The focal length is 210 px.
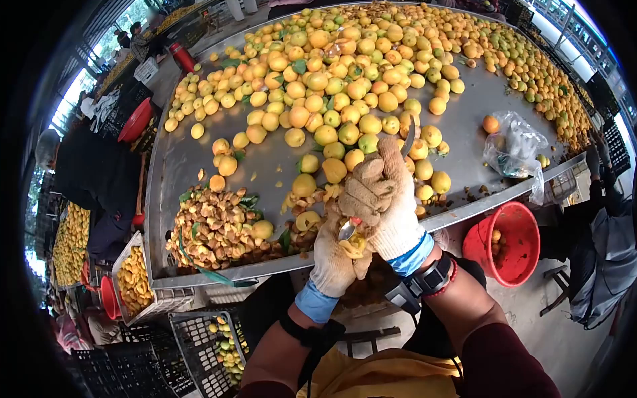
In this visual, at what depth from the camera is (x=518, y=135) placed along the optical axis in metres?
0.334

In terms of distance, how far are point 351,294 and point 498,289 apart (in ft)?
2.363

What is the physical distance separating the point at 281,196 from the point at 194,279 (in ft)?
0.948

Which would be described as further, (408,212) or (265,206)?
(265,206)

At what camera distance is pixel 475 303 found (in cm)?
19.6

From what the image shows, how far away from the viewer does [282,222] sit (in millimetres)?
448

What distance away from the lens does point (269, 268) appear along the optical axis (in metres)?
0.363

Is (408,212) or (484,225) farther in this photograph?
(484,225)

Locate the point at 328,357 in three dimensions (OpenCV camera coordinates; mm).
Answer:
(13, 329, 335)

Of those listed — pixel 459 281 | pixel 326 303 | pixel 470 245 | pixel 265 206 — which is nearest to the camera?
pixel 459 281

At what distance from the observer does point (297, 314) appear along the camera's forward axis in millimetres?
270

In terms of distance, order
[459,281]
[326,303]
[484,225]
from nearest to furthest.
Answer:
[459,281] < [326,303] < [484,225]

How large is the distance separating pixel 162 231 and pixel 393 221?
0.659 meters

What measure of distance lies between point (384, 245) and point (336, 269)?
0.237ft

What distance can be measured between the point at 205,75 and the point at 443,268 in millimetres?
1096

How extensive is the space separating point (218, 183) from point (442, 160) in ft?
1.836

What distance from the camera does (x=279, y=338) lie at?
9.88 inches

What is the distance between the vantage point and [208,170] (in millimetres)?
558

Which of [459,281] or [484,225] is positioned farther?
[484,225]

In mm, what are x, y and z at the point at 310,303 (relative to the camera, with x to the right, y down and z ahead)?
(-14, 148, 266)

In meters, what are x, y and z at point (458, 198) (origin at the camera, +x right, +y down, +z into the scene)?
(0.311, -0.003, 0.386)

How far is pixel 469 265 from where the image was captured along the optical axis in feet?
0.978

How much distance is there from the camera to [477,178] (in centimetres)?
40.3
